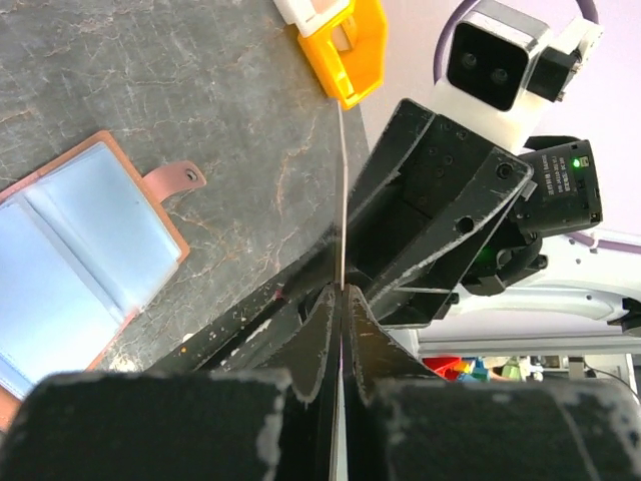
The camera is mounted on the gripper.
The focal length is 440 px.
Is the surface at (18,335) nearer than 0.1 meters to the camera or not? no
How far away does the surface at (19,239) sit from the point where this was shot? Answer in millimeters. ~230 millimeters
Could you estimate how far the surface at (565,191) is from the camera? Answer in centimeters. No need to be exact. ~27 centimeters
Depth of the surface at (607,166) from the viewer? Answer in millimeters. ~671 millimeters
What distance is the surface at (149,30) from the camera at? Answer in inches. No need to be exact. ~13 inches
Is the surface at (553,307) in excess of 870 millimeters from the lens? no
